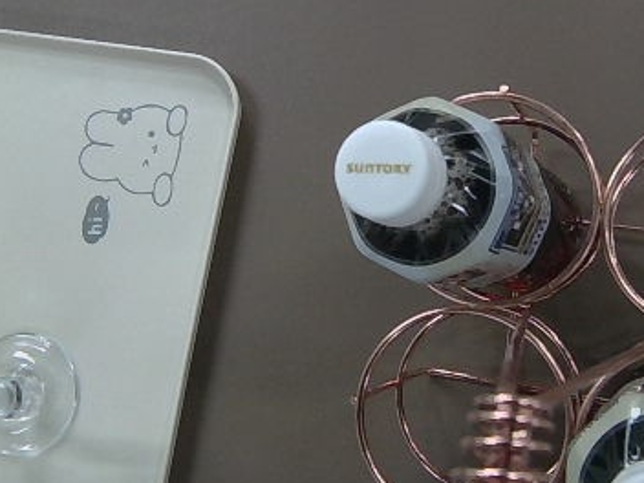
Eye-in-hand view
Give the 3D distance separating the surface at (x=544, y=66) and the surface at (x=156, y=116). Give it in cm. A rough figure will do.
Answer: 23
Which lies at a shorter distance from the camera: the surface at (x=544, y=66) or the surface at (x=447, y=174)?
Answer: surface at (x=447, y=174)
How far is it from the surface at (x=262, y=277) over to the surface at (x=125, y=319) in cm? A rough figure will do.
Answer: 8
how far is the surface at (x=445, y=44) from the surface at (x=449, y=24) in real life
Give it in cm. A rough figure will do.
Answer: 1
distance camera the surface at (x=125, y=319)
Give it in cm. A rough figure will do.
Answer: 50
